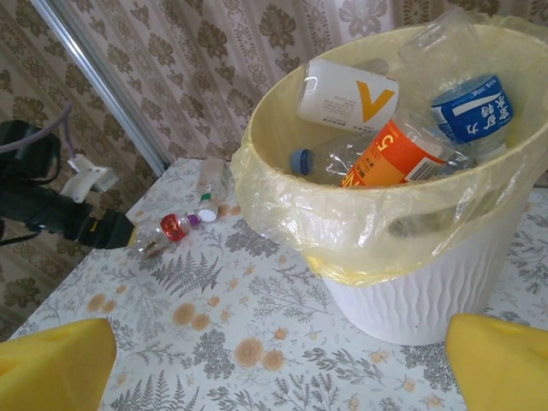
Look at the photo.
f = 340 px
**Question:** If you ran np.flipud on the photo, which side would the bin located at column 408, row 256 appear on, left or right?
**Answer:** right

**Question:** Which way should the bottle located at column 152, row 237 slide to get farther from the centre of the photo, left or right?
**Answer:** left

**Question:** With col = 1 - int(2 * x / width), which index would the bottle located at column 152, row 237 get, column 0 or column 1?
**Answer:** column 1

